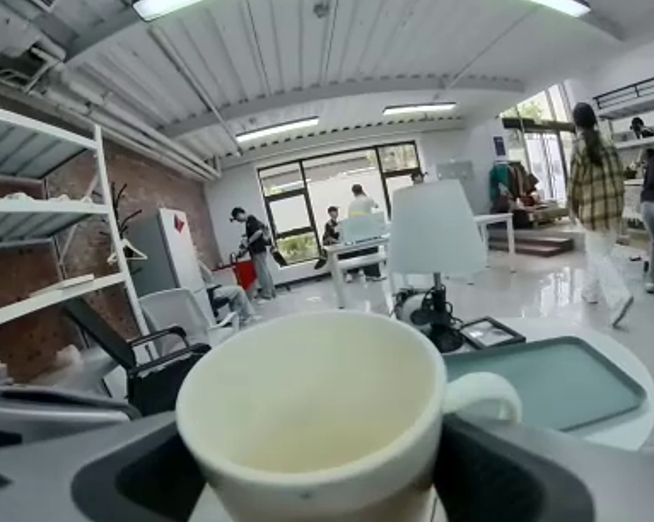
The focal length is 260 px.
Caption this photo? A pale cup is held up close in a bright room with people, desks and shelves.
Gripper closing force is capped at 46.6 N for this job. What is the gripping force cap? 46.6 N
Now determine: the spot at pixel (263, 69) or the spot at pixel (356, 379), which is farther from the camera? The spot at pixel (263, 69)
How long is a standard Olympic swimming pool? A standard Olympic swimming pool is 50 metres long.
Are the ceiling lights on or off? The ceiling lights are on.
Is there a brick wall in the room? Yes, there is a brick wall on the left side.
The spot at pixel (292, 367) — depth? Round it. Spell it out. Twelve centimetres
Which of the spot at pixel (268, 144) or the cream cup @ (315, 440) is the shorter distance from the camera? The cream cup @ (315, 440)
